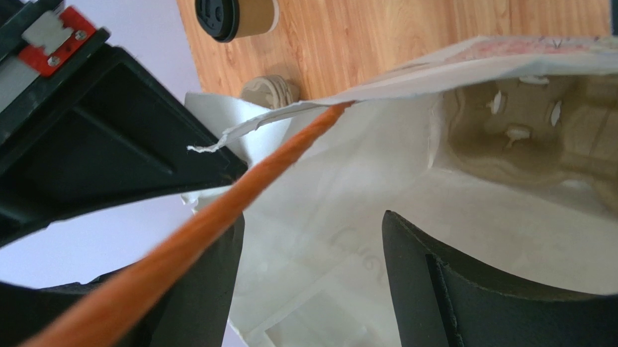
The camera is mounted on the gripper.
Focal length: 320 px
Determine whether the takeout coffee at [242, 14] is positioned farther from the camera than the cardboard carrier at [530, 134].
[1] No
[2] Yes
[2]
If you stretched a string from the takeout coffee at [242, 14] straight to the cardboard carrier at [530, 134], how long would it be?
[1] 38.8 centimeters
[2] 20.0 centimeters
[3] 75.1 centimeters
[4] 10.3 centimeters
[1]
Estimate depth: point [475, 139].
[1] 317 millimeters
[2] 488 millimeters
[1]
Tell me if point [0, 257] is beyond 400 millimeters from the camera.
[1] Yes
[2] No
[1]
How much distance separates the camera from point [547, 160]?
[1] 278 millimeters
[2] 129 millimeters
[1]
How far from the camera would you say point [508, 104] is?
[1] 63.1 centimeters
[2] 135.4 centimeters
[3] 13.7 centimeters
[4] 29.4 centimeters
[4]
